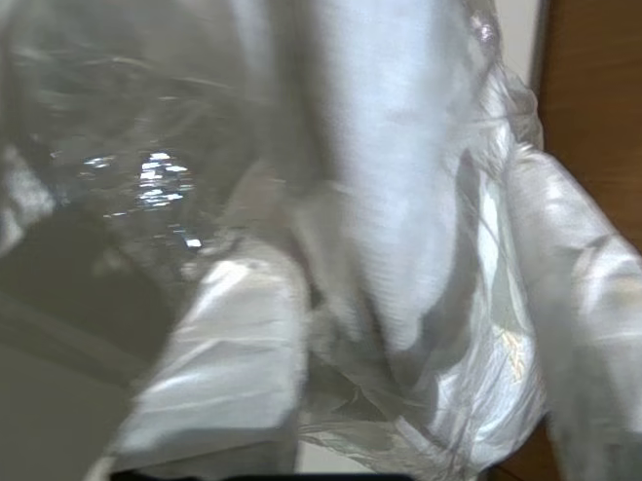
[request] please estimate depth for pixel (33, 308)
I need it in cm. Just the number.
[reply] 22
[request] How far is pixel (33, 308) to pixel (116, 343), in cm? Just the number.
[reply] 3
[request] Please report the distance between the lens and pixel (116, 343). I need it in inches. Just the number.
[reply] 9
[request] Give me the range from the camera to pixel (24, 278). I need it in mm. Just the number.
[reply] 216
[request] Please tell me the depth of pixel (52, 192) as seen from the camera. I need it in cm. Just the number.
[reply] 22
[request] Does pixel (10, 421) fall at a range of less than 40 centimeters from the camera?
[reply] Yes
